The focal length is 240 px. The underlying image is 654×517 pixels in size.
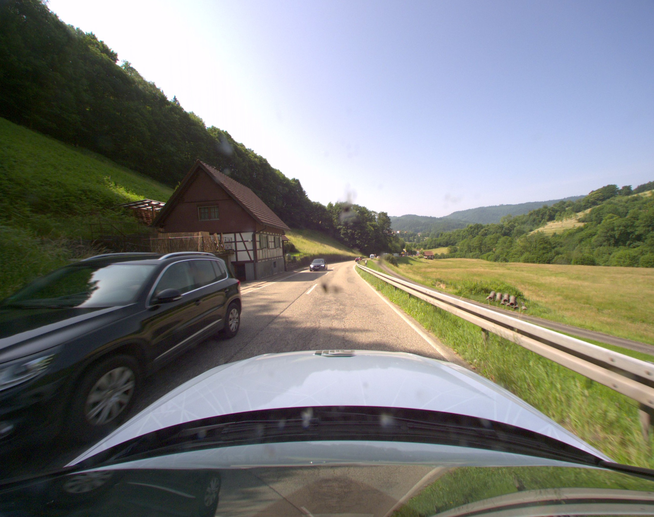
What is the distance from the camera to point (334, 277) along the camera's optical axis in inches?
752

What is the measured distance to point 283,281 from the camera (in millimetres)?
16206

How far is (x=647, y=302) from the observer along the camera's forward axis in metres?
38.1

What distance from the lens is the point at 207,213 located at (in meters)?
17.3

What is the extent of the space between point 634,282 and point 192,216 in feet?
305

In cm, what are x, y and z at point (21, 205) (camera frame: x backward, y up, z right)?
(-1191, 246, -1509)

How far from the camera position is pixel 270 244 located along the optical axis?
2120 cm

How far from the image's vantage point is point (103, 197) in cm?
1814

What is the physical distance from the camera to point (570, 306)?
39792 mm

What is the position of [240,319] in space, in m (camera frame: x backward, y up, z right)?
(-5.20, -1.31, -1.94)

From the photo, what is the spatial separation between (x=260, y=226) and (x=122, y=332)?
16.5 m

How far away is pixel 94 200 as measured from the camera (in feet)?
57.4

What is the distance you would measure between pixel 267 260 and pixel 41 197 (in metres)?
13.0

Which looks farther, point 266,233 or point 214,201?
point 266,233

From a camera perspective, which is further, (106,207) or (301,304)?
(106,207)

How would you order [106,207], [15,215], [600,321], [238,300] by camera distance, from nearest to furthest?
[238,300] → [15,215] → [106,207] → [600,321]

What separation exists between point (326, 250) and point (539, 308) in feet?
146

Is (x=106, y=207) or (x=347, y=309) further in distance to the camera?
(x=106, y=207)

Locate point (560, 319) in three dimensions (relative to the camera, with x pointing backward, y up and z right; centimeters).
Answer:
(-2885, -732, 2701)

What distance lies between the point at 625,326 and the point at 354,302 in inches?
1694

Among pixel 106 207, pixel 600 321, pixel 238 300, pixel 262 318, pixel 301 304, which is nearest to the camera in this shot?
pixel 238 300

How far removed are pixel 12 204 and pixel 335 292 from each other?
1731 cm

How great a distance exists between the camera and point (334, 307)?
7.49m
